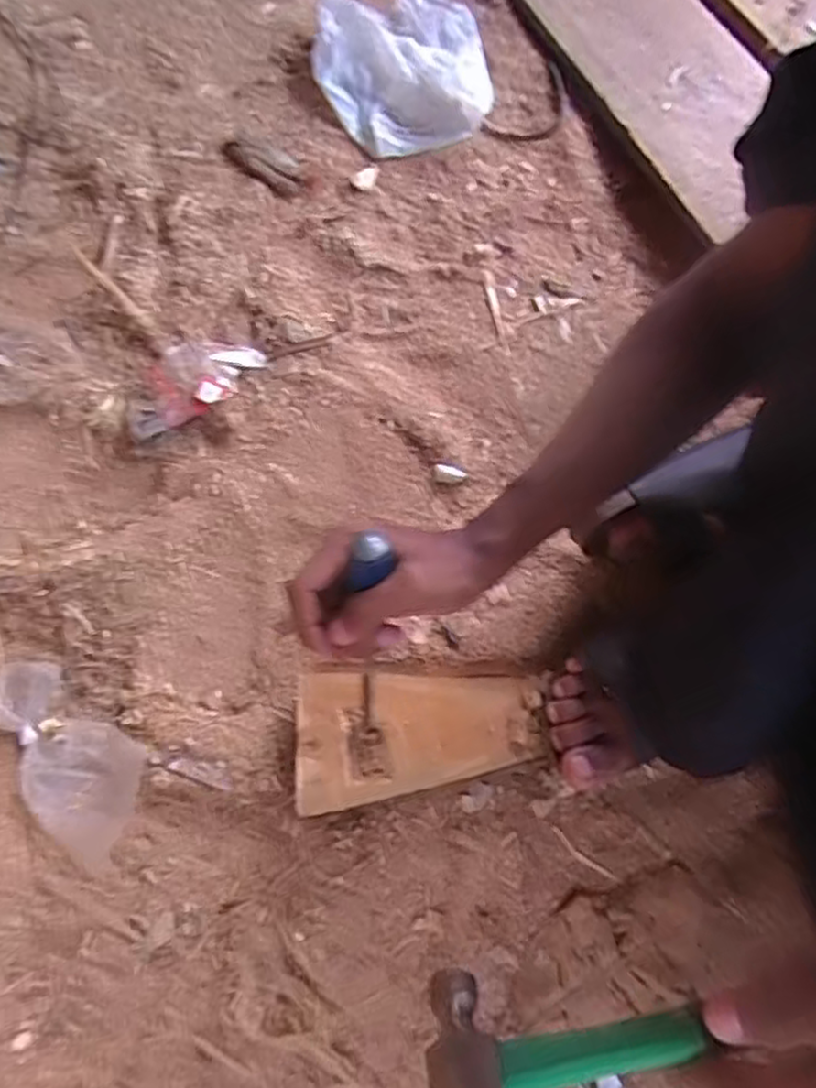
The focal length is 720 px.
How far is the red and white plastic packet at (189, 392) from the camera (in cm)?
70.3
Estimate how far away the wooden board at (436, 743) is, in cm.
55.9
